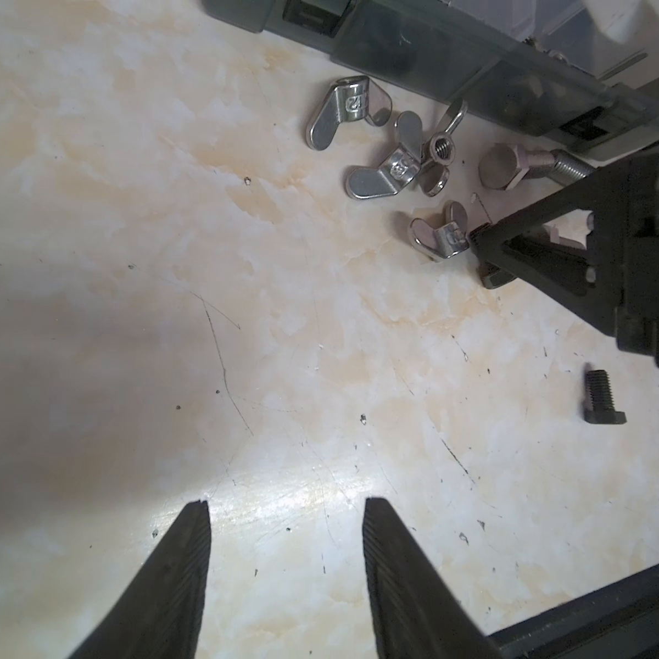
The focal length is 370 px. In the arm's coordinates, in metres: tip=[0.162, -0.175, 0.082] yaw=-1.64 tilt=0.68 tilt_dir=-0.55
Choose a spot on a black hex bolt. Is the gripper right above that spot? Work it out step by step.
Black hex bolt: at (601, 415)
Spot straight below the gripper: (223, 461)
Error right in the image ≈ 0.243 m
Error up in the image ≈ 0.008 m
Image right, in the arm's axes = (cos(yaw), sin(yaw)) = (cos(-1.64), sin(-1.64)) = (-0.069, -0.998)
Image up, in the arm's axes = (-sin(yaw), cos(yaw)) = (0.998, -0.069)
Move = error right × image right + error up × image up = 0.243 × (-0.069, -0.998) + 0.008 × (0.998, -0.069) = (-0.009, -0.243) m
Target = tip + move = (0.162, -0.175) + (-0.009, -0.243) = (0.153, -0.418) m
Distance to move = √((-0.009)² + (-0.243)²) = 0.243 m
Lined up (within 0.02 m)? 0.243 ≥ 0.02, so no
